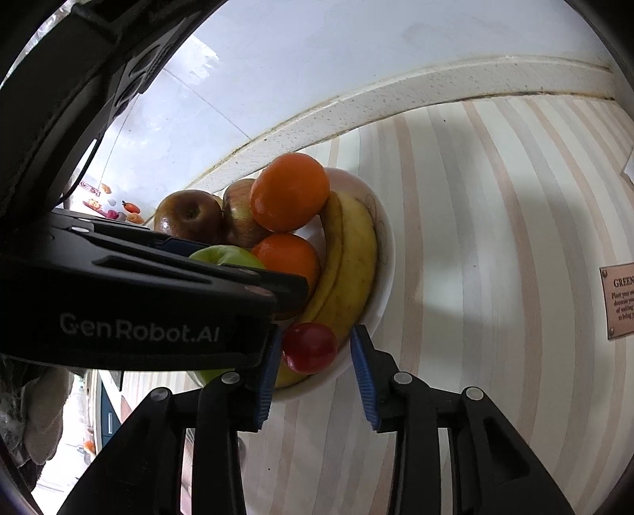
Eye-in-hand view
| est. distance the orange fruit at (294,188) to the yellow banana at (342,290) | 0.07 meters |
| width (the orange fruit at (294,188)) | 0.06 meters |
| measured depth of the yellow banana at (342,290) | 0.14 meters |
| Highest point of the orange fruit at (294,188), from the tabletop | 0.08 meters |
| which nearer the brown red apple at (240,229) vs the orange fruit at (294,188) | the orange fruit |
